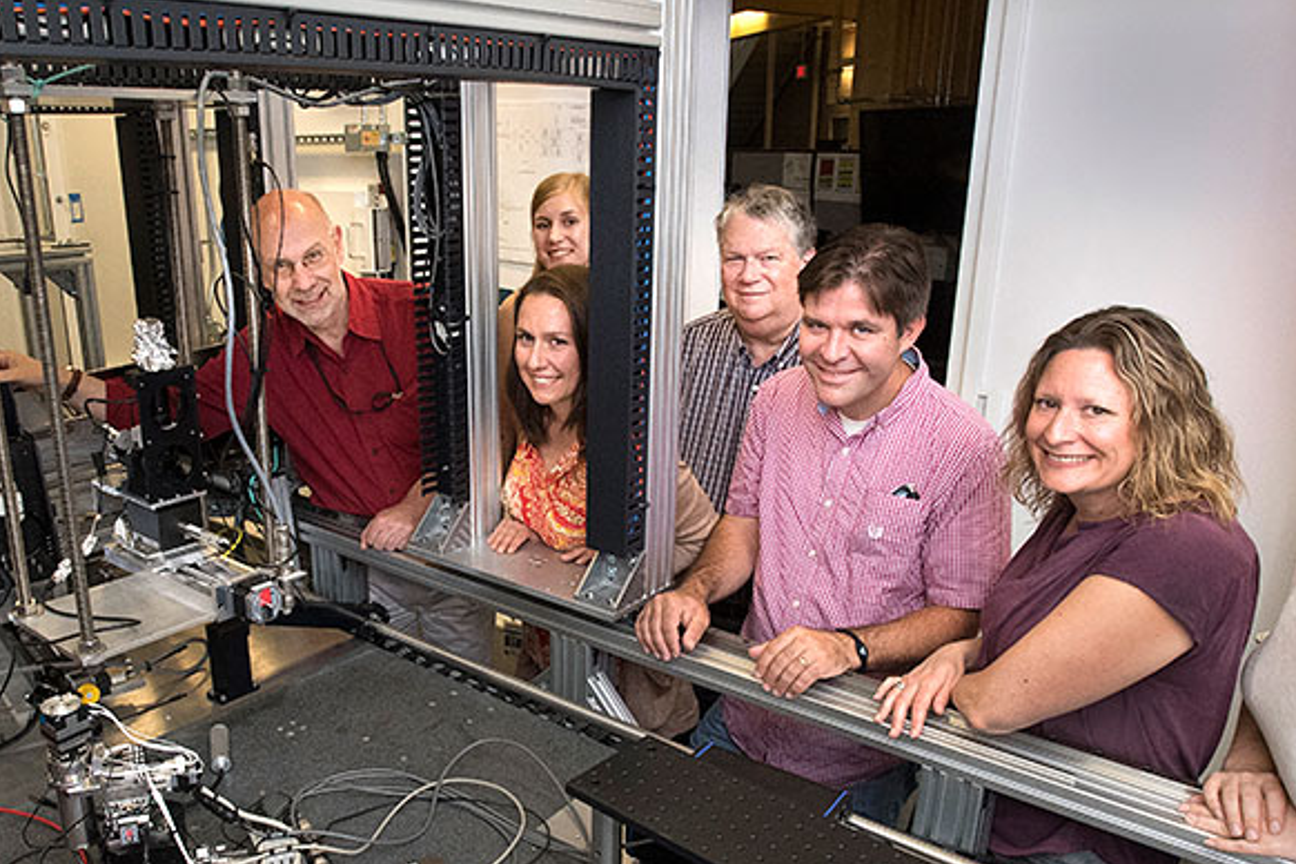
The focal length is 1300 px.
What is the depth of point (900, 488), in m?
2.18
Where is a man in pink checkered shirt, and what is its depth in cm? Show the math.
Position in the image: (847, 511)
Opposite edges: (793, 769), (905, 230)
Size in the image = √((905 - 793)² + (769 - 230)²) = 551 px
True size ≈ 93.4 cm
Distance = focal length · true size / size in the image = 1300 · 93.4 / 551 = 220.4 cm
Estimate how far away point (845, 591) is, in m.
2.26
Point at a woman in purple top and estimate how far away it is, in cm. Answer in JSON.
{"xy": [1105, 584], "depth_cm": 179.5}
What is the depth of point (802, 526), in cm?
231.9
